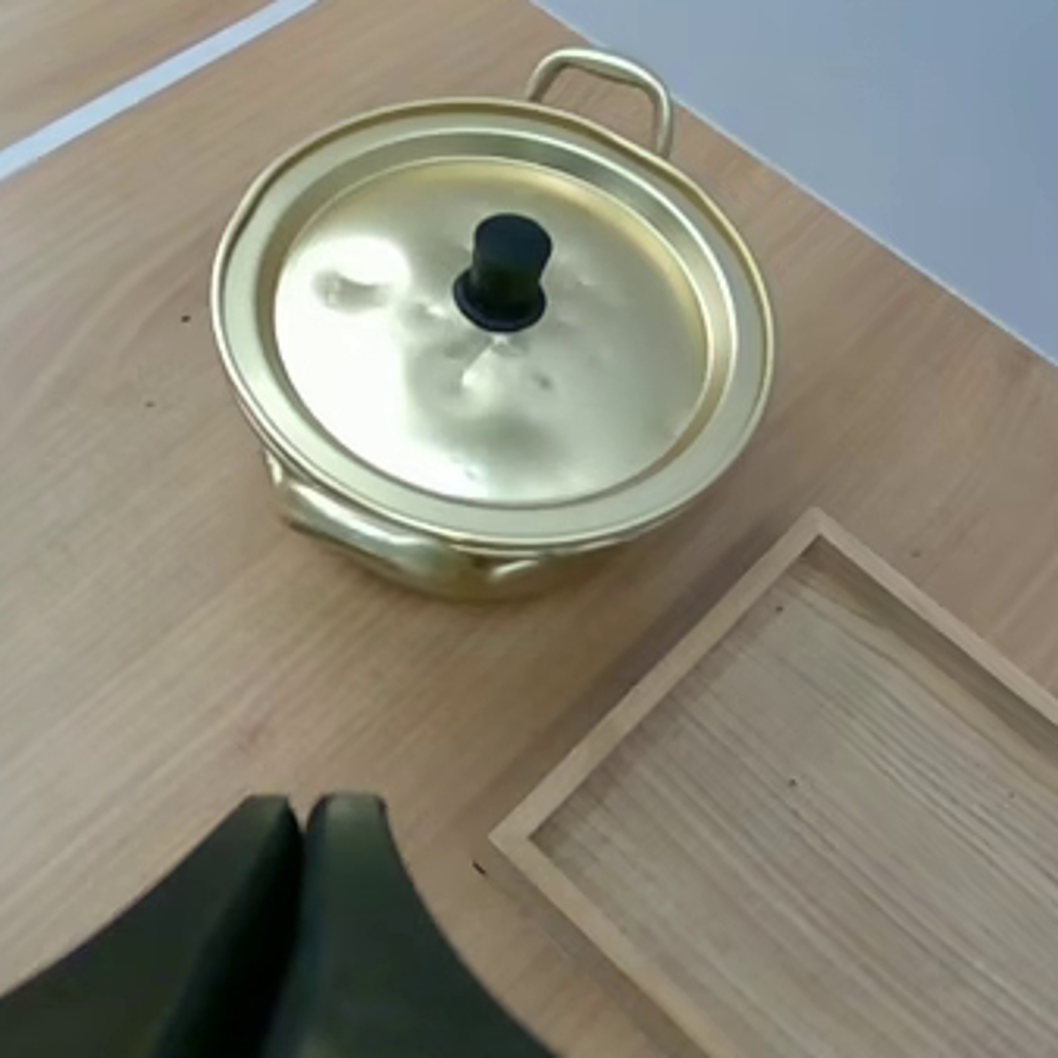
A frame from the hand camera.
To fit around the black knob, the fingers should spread twenty-two millimetres.
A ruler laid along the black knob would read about thirty-four millimetres.
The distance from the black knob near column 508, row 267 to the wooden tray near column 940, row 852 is two hundred fifteen millimetres.
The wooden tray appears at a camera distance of three hundred sixty-one millimetres.
